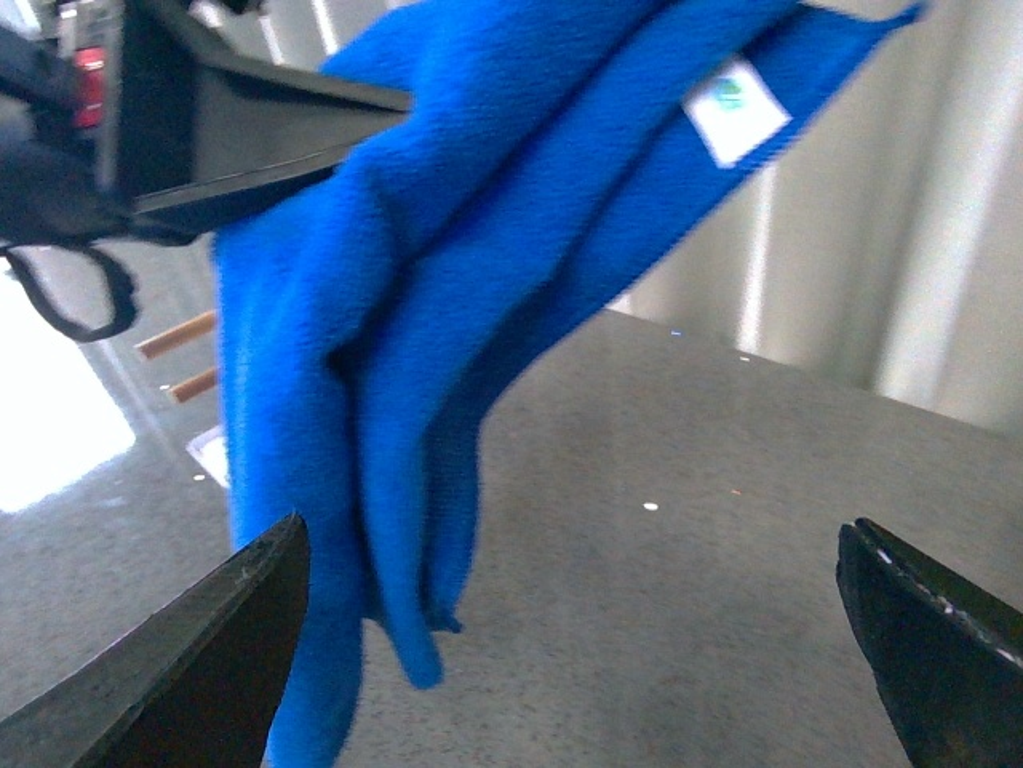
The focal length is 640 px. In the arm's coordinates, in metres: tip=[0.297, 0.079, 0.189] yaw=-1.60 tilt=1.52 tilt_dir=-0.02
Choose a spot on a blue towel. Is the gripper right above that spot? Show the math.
Blue towel: pixel (317, 276)
Spot straight below the gripper: below the picture
Error right in the picture ≈ -0.043 m
Error up in the picture ≈ 0.044 m
Picture right, in the arm's axes = (cos(yaw), sin(yaw)) = (cos(-1.60), sin(-1.60)) = (-0.029, -1.000)
Picture up, in the arm's axes = (-sin(yaw), cos(yaw)) = (1.000, -0.029)
Move = error right · picture right + error up · picture up = -0.043 · (-0.029, -1.000) + 0.044 · (1.000, -0.029) = (0.045, 0.042) m
Goal = tip + move = (0.297, 0.079) + (0.045, 0.042) = (0.342, 0.121) m
Length of the move = √(0.045² + 0.042²) = 0.062 m
Lined up (within 0.02 m)? 0.062 ≥ 0.02, so no
